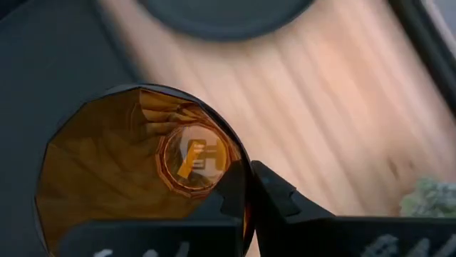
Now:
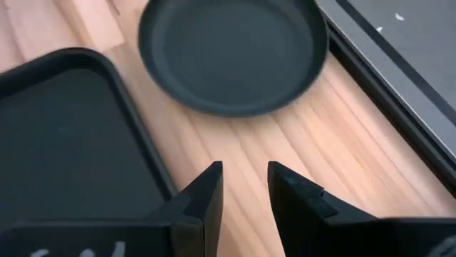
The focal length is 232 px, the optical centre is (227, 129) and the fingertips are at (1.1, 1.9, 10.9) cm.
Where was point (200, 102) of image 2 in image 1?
[189, 25]
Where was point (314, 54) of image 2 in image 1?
out of view
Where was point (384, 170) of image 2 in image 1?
[389, 100]
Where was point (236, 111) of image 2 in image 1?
[229, 33]
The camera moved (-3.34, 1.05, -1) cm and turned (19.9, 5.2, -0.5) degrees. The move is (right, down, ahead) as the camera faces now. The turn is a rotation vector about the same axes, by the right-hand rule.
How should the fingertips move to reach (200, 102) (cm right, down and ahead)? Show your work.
Match in image 1: (189, 25)
Lens distortion: small
Corrected for the turn = (189, 25) rotated by (-19.9, -5.2, 0.5) degrees = (172, 110)
Disparity in x = 172 - 200 = -28 px
Pixels from centre = 172 - 227 = -55 px
Depth = (focal length · move right - pixels from centre · move ahead) / disparity = (232 · (-3.34) - (-55) · (-1)) / (-28) = (-774.88 - 55) / (-28) = -829.88 / (-28) = 29.6 cm
Right of the camera = (x - centre x) · depth / focal length = (200 - 227) · 29.6 / 232 = -3.4 cm
Down from the camera = (y - centre y) · depth / focal length = (102 - 129) · 29.6 / 232 = -3.4 cm
Offset = (right, down, depth) - fingertips = (-3.4, -3.4, 29.6) - (1.1, 1.9, 10.9) = (-4.5, -5.3, 18.7) cm
Would the fingertips close on that exact spot? no
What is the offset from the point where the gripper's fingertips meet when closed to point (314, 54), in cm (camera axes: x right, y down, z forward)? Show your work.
Match in image 1: out of view, so can't triangulate
Depth by eye ≈ 31.3 cm
Right of the camera ≈ 11.9 cm
Down from the camera ≈ -10.1 cm
Offset = (right, down, depth) - fingertips = (11.9, -10.1, 31.3) - (1.1, 1.9, 10.9) = (10.8, -12.0, 20.4) cm
Would the fingertips close on that exact spot? no
